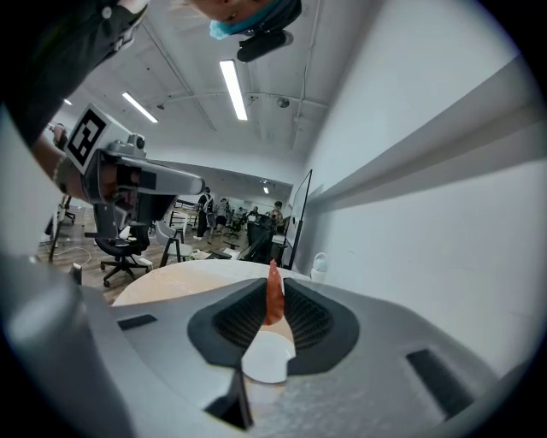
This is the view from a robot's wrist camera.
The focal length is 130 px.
Query: Which is the more distant of the surface at [357, 133] and the surface at [285, 334]?
Result: The surface at [357, 133].
Query: Find the distance between the surface at [319, 150] and the camera.
Result: 1.79 metres.
Query: Quick sanity check: the surface at [261, 255] more than 0.9 metres out from the camera? Reply YES or NO.
Result: YES.
Query: How far into the scene is the surface at [379, 258], counting from the camera?
Result: 0.55 metres.
Query: From this vantage point, how far off is the surface at [223, 168]?
Result: 3.24 metres.
Query: How far is the surface at [171, 118] from where the picture was taken?
Result: 2.77 metres.
Query: how far the surface at [171, 118] from the surface at [285, 334]
Result: 5.31 metres.
